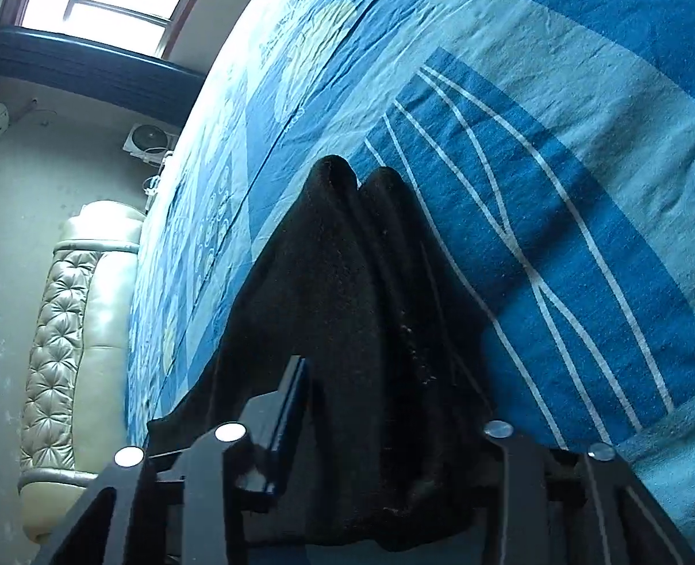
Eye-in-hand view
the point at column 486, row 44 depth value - 107 mm.
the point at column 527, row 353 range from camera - 81 mm.
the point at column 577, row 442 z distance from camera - 65 mm.
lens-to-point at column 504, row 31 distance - 100 mm.
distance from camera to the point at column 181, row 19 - 2070 mm.
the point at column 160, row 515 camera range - 58 mm.
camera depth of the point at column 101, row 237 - 1662 mm.
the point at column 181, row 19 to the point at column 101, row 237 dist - 1972 mm.
